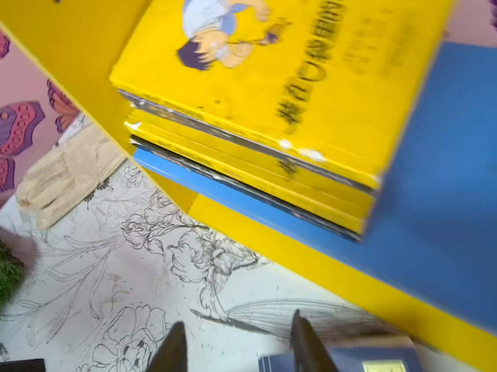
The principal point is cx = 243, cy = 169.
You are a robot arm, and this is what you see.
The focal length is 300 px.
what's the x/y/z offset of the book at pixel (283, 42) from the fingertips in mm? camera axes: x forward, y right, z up [102, 30, 128]
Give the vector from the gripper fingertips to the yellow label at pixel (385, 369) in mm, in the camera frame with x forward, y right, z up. [143, 119, -101]
